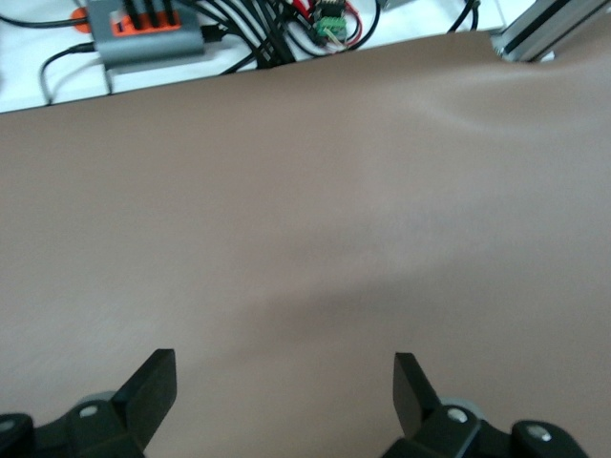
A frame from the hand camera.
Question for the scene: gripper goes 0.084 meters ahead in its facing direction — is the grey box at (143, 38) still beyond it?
yep
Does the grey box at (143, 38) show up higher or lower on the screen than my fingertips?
higher
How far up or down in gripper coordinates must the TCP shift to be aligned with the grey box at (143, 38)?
up by 0.224 meters
